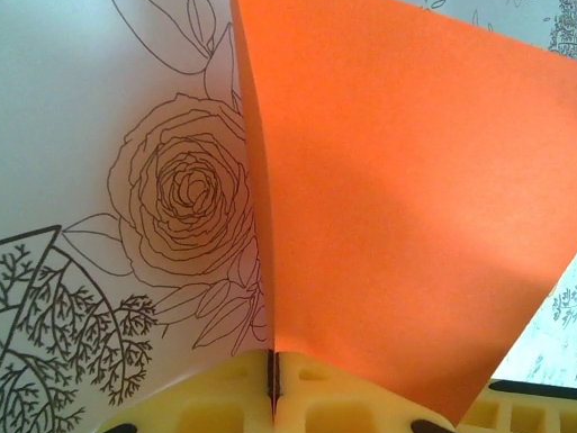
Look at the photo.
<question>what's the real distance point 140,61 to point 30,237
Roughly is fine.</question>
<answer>About 4 cm</answer>
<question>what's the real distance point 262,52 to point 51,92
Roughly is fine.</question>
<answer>About 4 cm</answer>
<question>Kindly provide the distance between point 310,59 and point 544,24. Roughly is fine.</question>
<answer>About 19 cm</answer>
